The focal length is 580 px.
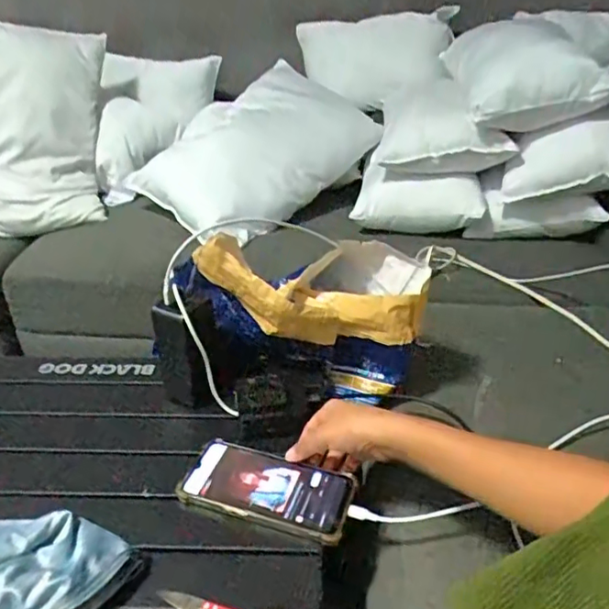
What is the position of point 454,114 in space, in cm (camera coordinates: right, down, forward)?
(27.0, -34.2, 103.5)

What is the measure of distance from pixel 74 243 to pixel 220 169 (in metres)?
0.476

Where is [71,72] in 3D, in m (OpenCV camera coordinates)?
(-0.493, -0.489, 1.216)

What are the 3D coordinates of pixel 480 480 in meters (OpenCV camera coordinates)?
(0.142, 0.142, 0.464)

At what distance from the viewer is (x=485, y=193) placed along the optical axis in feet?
3.780

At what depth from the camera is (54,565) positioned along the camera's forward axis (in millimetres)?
490

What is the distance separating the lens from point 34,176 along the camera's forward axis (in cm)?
124.2

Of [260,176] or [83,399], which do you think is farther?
[260,176]

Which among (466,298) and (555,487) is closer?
(555,487)

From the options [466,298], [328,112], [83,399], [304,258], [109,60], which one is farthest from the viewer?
[109,60]

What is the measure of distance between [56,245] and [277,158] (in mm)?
600

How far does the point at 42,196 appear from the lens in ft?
4.096

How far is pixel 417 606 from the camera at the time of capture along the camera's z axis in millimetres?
525

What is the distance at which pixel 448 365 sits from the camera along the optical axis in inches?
30.26

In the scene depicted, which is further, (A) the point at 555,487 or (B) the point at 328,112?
(B) the point at 328,112

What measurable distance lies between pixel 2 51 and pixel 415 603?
1.230 metres

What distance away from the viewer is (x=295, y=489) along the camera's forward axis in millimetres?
567

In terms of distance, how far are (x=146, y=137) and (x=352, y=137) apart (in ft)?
1.576

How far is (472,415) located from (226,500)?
1.215 ft

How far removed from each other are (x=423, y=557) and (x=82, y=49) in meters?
1.197

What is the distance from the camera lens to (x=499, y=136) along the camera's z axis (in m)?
1.060

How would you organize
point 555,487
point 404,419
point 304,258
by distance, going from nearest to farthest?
point 555,487, point 404,419, point 304,258

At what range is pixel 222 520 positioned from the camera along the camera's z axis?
551 millimetres
